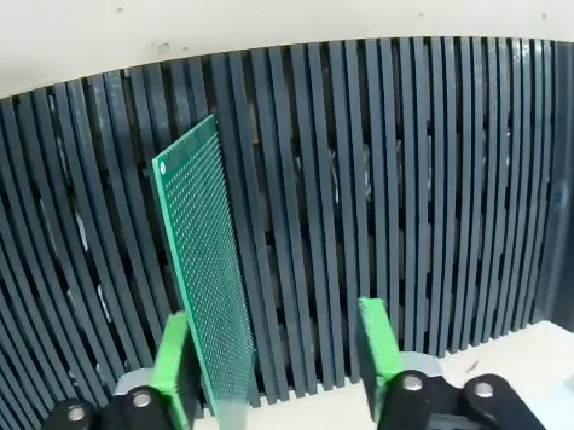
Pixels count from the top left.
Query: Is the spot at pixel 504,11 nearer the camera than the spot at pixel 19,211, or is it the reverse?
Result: Closer: the spot at pixel 19,211
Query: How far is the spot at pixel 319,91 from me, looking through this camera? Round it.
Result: Maybe 17 cm.
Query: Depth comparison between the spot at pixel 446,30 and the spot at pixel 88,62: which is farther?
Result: The spot at pixel 446,30, I'd say.
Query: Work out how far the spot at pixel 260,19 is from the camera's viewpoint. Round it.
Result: 18 cm from the camera.
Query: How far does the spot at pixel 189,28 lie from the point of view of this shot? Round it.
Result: Close to 17 cm.
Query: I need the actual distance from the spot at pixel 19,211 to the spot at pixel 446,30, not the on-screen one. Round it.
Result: Somewhere around 22 cm.
